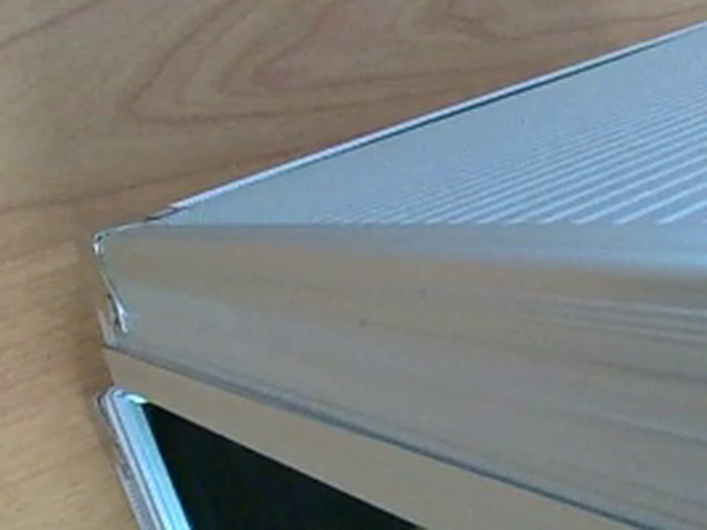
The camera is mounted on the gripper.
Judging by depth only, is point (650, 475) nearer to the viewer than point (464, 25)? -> yep
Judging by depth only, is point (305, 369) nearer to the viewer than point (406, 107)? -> yep
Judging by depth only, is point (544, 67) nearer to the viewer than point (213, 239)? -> nope
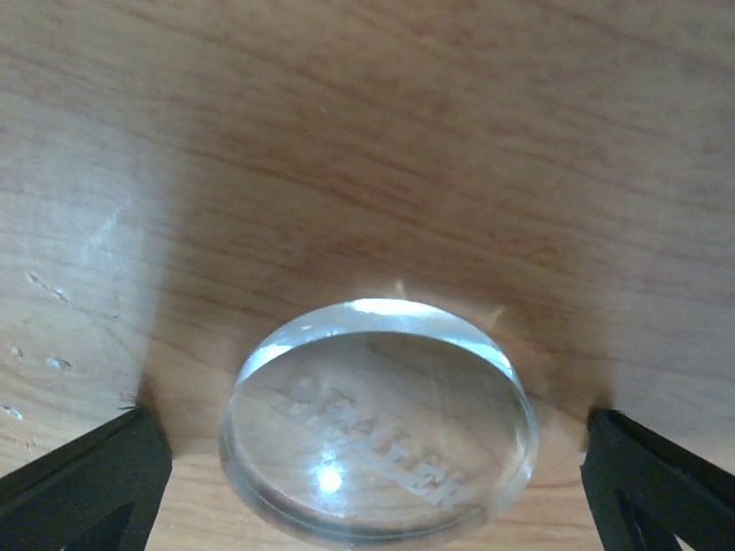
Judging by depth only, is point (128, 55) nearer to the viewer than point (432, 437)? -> yep
